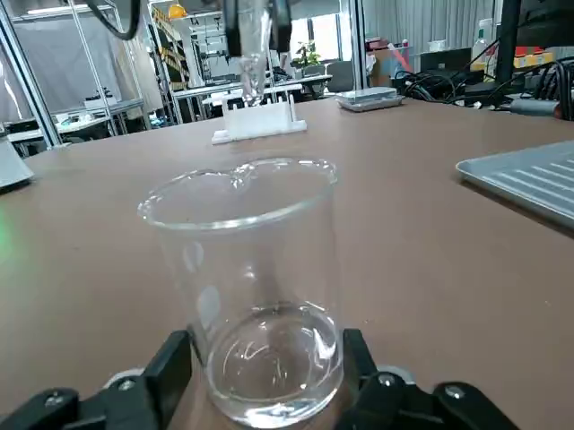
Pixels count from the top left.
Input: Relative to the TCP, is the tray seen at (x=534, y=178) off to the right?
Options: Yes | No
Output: Yes
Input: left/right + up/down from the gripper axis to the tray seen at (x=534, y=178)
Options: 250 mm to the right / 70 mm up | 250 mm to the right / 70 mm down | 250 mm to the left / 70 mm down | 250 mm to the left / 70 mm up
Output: 250 mm to the right / 70 mm up
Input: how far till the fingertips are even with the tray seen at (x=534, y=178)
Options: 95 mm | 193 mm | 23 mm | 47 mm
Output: 193 mm
